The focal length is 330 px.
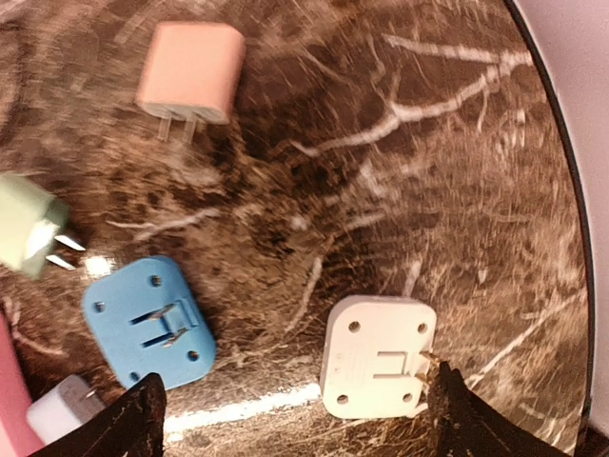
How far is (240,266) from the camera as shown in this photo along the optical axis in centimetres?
15.9

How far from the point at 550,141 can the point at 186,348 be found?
0.841ft

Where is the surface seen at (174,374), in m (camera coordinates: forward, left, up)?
(0.142, 0.060, -0.071)

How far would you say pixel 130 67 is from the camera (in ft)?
0.497

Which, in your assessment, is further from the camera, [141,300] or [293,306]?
[293,306]

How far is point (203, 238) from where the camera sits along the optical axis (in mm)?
157

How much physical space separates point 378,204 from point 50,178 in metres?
0.185

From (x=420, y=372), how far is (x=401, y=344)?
0.072 ft

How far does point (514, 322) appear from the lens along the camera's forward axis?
0.561 feet

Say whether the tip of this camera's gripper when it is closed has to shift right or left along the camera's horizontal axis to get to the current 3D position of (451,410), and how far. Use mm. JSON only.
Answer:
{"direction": "right", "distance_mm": 44}

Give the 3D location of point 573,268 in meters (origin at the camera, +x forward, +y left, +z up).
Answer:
(0.174, -0.200, -0.028)

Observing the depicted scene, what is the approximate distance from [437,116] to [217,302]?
15.6cm

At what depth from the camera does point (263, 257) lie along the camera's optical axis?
0.523 ft

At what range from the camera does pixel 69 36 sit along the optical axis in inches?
5.79

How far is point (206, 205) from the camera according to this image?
15.7cm

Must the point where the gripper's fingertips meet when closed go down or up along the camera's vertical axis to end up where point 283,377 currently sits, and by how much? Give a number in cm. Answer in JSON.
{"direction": "down", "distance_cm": 2.7}

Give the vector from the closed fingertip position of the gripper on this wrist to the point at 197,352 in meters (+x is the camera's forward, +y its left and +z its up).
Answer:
(0.049, 0.047, -0.007)

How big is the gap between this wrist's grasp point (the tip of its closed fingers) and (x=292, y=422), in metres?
0.090

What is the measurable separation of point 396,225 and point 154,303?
0.413 ft

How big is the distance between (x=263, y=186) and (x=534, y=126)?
7.14 inches

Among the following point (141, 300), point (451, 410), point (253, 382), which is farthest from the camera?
point (253, 382)

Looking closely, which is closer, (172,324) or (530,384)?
(172,324)

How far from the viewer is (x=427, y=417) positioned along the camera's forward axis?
16.9cm

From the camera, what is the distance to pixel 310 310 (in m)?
0.162

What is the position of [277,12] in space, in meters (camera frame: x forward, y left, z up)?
(0.156, 0.010, 0.122)

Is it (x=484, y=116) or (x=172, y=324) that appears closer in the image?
(x=172, y=324)

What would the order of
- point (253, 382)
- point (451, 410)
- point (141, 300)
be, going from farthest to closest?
point (253, 382) > point (141, 300) > point (451, 410)
